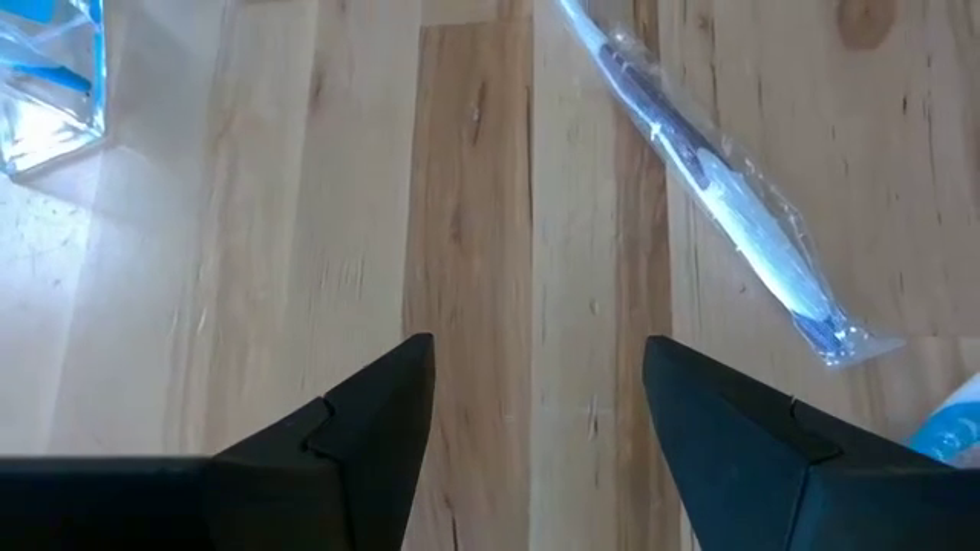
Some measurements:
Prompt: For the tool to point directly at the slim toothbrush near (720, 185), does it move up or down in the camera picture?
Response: up

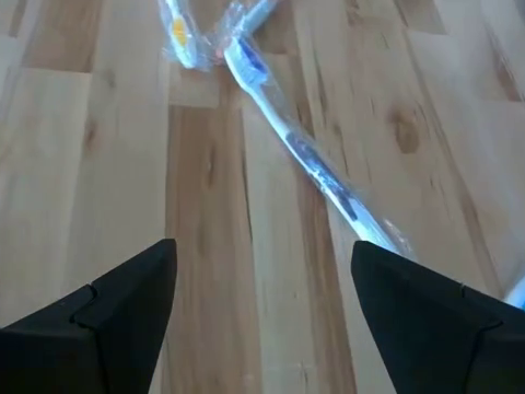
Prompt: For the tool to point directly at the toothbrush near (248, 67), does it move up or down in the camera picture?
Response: up

